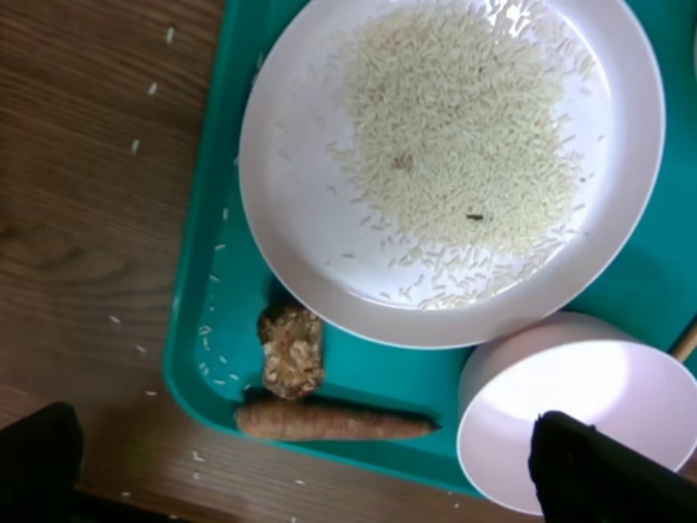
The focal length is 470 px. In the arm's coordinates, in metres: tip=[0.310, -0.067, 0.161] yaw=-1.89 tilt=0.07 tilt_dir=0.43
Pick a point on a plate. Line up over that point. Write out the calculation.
Plate: pixel (327, 254)
Spot straight below the gripper: (321, 208)
Error right in the image ≈ 0.003 m
Error up in the image ≈ -0.026 m
Image right, in the arm's axes = (cos(yaw), sin(yaw)) = (cos(-1.89), sin(-1.89)) = (-0.314, -0.949)
Image up, in the arm's axes = (-sin(yaw), cos(yaw)) = (0.949, -0.314)
Move = error right × image right + error up × image up = 0.003 × (-0.314, -0.949) + (-0.026) × (0.949, -0.314) = (-0.026, 0.005) m
New position = tip + move = (0.310, -0.067) + (-0.026, 0.005) = (0.284, -0.062) m
Length of the move = √((-0.026)² + 0.005²) = 0.026 m
Lined up before the move (within 0.02 m)? 0.026 ≥ 0.02, so no
